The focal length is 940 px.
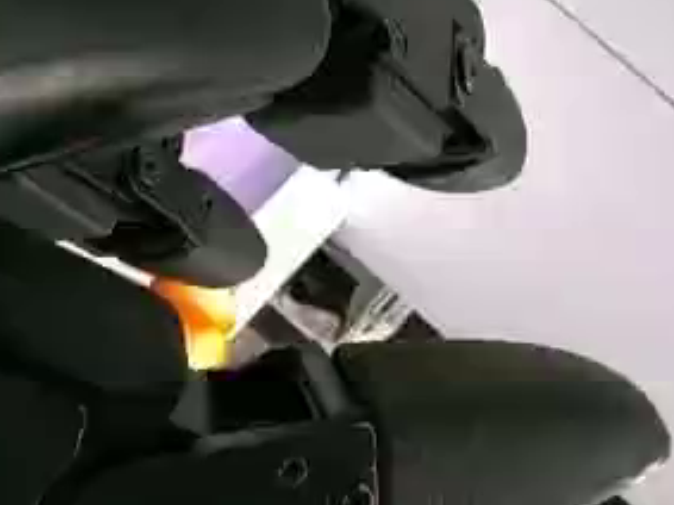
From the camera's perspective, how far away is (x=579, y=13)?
0.585m

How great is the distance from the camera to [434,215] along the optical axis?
73.4cm

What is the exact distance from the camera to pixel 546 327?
727 millimetres

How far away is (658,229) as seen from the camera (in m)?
0.629

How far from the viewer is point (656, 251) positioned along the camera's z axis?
0.638 m

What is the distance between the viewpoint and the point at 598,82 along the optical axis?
1.971 ft

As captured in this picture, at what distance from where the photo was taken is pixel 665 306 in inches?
25.86

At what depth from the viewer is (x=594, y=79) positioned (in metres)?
0.602

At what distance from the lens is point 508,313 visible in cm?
74.2
